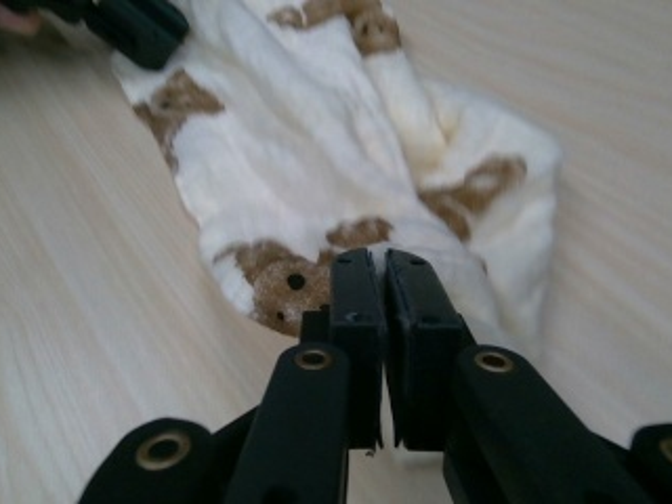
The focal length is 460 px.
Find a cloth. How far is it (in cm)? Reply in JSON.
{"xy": [337, 154], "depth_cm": 18.8}
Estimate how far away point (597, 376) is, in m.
0.146
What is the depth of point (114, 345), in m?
0.165
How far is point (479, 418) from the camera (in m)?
0.061
